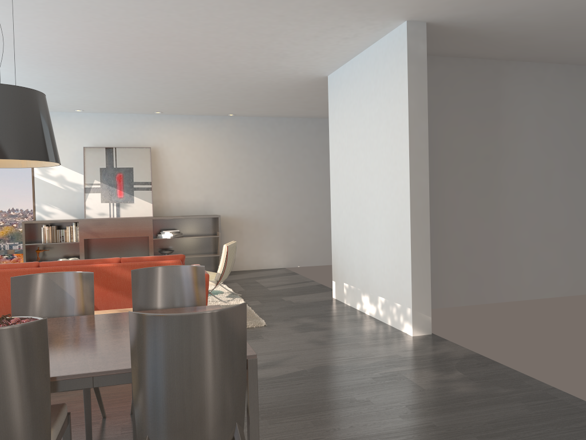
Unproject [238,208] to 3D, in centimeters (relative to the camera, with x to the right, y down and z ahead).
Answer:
(-111, -15, 1038)

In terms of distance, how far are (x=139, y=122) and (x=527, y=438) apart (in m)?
8.69

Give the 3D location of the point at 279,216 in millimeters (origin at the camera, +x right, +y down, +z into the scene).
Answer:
(-281, 15, 10621)

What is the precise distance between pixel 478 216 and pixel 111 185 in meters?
6.47

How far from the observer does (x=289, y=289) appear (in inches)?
316

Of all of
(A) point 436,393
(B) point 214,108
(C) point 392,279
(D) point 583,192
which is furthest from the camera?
(B) point 214,108

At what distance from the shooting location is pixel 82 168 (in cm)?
953

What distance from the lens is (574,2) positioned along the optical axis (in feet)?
15.3

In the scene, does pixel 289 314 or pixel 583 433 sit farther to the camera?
pixel 289 314

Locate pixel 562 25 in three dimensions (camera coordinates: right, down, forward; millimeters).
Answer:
(2811, -1978, 5286)

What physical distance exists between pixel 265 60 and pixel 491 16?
265 cm

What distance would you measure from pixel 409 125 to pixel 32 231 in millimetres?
7263

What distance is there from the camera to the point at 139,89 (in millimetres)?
7696

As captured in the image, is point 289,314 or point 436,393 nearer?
point 436,393

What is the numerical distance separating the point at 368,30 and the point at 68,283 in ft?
12.6

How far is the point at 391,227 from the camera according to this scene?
547 centimetres

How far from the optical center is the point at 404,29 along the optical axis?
5.08m

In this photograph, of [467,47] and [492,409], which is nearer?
[492,409]

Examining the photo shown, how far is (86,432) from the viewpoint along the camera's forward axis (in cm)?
278

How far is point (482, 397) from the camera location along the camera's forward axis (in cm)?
351

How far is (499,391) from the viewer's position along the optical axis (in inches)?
142

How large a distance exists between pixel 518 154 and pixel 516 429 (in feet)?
14.8

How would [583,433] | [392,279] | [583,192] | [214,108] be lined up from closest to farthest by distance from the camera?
[583,433] → [392,279] → [583,192] → [214,108]
